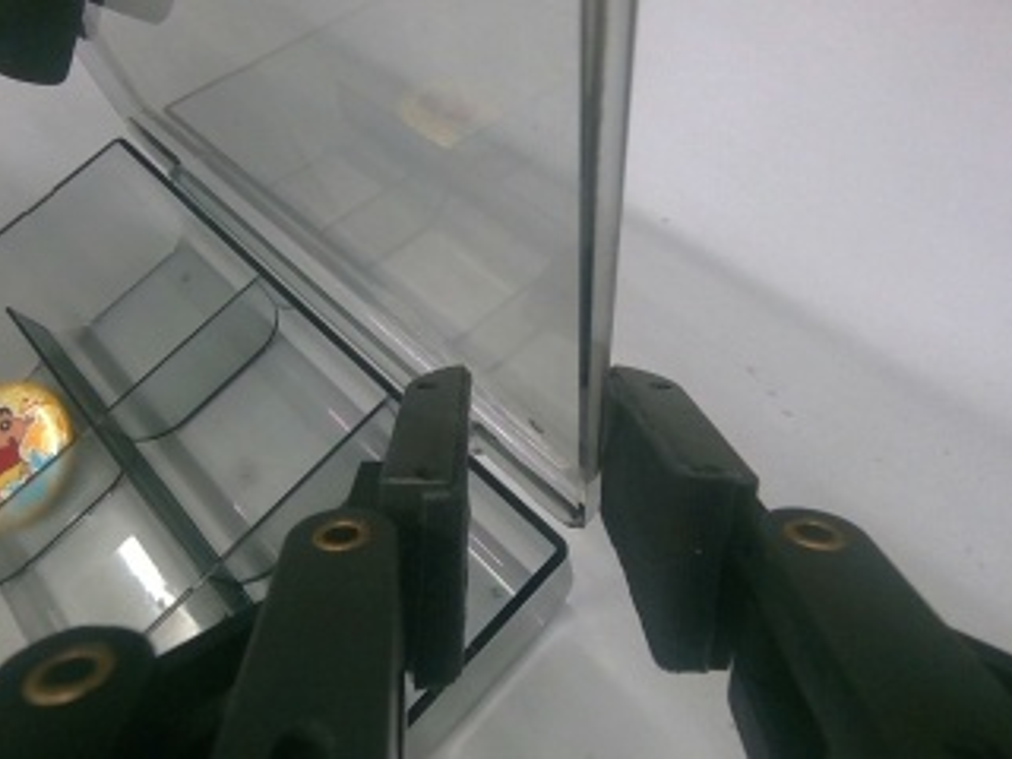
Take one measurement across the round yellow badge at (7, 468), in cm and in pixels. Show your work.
Real size ≈ 4.3 cm
Endpoints: (7, 384), (7, 526)
Size in the image = 526 − 384 = 142 px
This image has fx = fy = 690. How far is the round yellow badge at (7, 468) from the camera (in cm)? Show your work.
Depth = focal length × real size / size in the image = 690 × 4.3 / 142 = 20.9 cm
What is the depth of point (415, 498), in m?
0.07
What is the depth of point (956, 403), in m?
0.17
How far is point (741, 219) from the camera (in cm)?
20.4
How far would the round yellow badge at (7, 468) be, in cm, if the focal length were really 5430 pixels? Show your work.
Depth = focal length × real size / size in the image = 5430 × 4.3 / 142 = 164.4 cm
